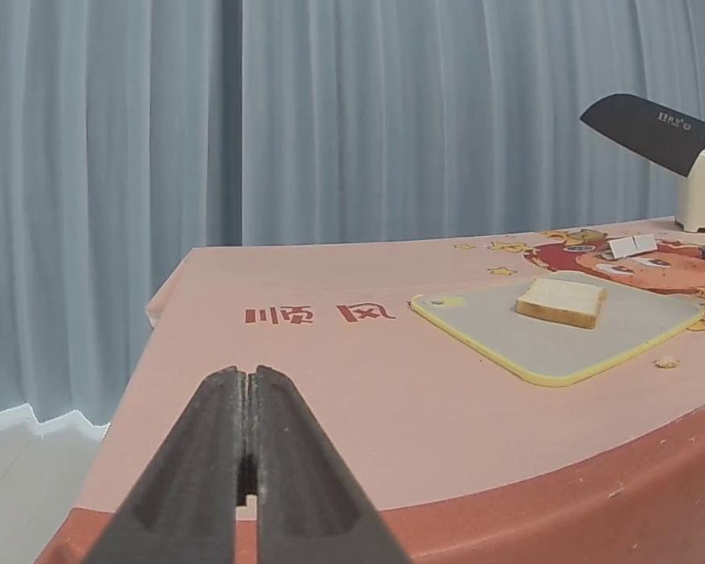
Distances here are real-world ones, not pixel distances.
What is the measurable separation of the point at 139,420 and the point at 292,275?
336mm

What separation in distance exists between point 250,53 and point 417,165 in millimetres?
610

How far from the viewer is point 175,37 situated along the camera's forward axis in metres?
0.938

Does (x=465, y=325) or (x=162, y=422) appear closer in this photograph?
(x=162, y=422)

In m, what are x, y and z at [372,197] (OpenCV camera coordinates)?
(0.063, -0.249, 1.255)

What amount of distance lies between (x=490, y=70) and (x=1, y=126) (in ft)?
5.098

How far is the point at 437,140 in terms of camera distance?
1.251 meters

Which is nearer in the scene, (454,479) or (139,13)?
(454,479)

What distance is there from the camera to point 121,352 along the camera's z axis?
3.908 ft

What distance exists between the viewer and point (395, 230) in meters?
1.299

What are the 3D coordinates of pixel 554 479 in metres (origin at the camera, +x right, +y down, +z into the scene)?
(0.104, 0.102, 0.209)

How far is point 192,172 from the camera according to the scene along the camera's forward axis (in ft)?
3.470

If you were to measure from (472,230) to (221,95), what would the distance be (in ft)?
2.912

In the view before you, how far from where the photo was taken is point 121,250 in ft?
3.595

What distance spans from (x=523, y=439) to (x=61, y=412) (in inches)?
59.12

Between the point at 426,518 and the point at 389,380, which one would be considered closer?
the point at 426,518

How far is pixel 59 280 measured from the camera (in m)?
1.094

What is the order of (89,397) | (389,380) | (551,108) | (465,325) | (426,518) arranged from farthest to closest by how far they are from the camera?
(551,108) → (89,397) → (465,325) → (389,380) → (426,518)

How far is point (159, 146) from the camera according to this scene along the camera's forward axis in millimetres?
1021

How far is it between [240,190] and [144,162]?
0.937 ft

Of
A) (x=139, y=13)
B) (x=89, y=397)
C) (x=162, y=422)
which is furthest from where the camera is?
(x=89, y=397)

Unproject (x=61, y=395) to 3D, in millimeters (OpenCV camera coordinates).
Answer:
(-949, 449, 1214)

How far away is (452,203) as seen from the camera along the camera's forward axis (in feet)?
4.324
